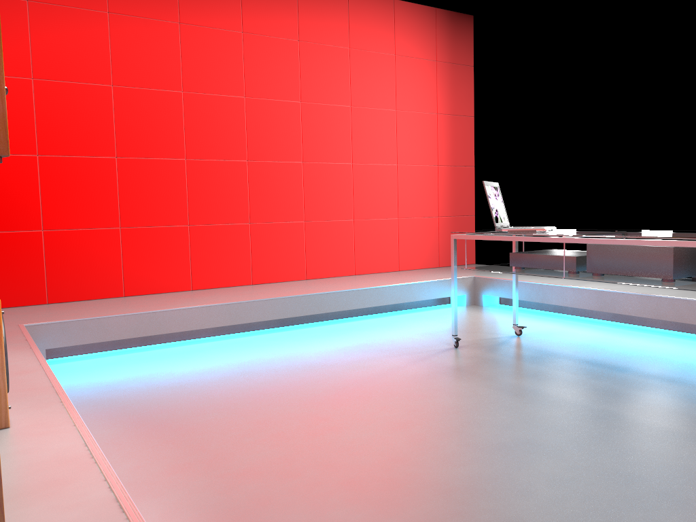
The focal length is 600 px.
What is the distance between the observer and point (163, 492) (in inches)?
71.2

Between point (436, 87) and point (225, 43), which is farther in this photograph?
point (436, 87)

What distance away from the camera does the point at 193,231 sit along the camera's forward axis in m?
4.61

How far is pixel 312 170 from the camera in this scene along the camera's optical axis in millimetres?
5144

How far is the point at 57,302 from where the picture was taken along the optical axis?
412cm

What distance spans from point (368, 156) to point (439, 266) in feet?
4.41

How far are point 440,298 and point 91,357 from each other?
9.32 feet

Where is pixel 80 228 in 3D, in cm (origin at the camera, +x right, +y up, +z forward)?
(-185, 22, 418)

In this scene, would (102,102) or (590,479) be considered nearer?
(590,479)

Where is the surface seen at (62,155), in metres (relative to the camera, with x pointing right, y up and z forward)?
(-1.94, 0.71, 4.10)

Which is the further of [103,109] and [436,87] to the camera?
[436,87]

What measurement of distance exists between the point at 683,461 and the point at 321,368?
1752mm

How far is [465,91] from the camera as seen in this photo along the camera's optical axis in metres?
6.03

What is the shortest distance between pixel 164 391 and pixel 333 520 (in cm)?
148

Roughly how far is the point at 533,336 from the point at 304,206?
2.22 m

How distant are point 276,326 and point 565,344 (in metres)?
1.97

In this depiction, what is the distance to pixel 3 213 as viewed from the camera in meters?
3.92

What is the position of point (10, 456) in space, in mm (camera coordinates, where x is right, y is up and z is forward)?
(-825, -478, 1474)

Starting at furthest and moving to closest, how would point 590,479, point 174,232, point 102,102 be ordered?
point 174,232 → point 102,102 → point 590,479

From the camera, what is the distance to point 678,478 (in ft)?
5.96

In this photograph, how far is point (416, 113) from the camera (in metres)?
5.71

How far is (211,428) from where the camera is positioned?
2.34 meters

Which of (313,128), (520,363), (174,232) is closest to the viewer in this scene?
(520,363)
